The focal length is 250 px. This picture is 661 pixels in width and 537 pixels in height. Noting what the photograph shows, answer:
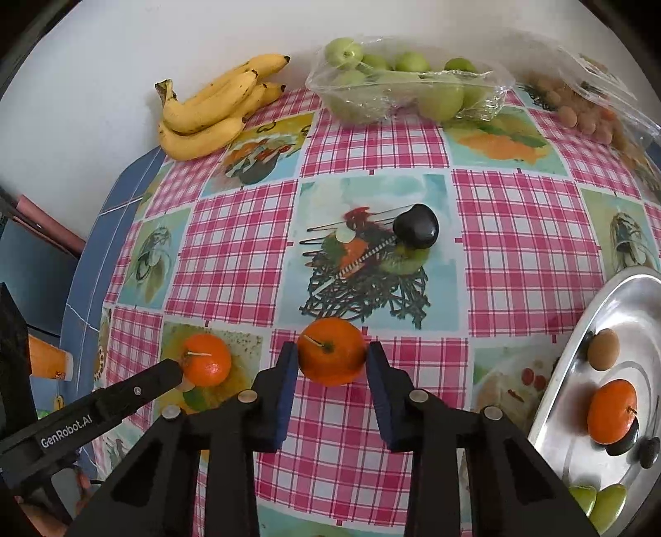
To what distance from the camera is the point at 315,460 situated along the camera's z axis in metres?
0.13

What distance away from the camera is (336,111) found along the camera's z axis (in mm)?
195

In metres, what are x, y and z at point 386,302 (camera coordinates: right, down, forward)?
(0.035, 0.011, 0.150)

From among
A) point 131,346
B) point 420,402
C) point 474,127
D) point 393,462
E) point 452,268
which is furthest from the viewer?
point 131,346

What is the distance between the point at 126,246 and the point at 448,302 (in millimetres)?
397

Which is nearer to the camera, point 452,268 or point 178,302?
point 452,268

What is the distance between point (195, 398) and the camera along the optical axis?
0.17 metres

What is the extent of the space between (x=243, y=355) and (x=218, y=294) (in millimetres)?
56

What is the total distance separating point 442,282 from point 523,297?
2.22 inches

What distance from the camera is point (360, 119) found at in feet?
0.64

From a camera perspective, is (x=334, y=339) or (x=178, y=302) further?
(x=178, y=302)

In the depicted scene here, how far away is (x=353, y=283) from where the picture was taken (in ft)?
0.53

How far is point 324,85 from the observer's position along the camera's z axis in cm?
16.6

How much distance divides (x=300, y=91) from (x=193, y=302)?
1.008 feet

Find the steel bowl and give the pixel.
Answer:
[579,330]

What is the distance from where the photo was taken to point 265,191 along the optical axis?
213 millimetres

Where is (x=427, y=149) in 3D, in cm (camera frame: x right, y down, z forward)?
(8.1, -11.1, 17.7)

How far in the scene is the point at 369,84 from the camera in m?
0.15
